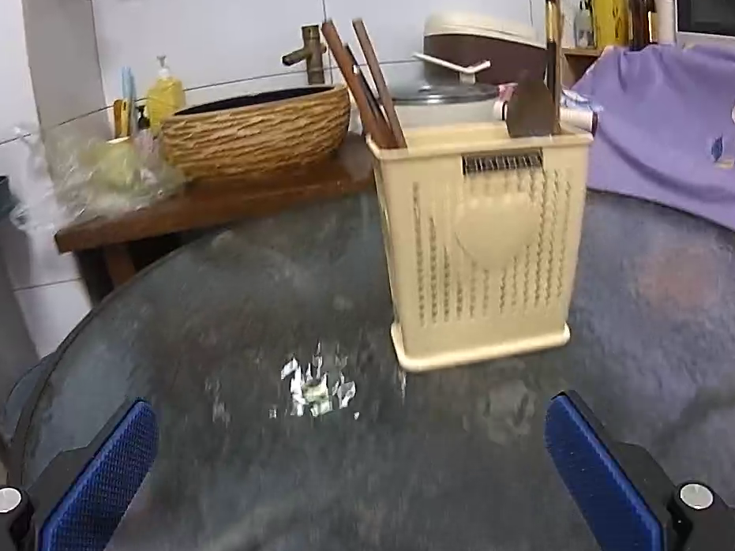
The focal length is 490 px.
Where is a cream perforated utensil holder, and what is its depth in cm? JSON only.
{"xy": [478, 209], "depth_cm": 28.9}
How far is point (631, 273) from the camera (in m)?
0.43
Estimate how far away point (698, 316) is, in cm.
34.0
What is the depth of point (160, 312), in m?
0.46
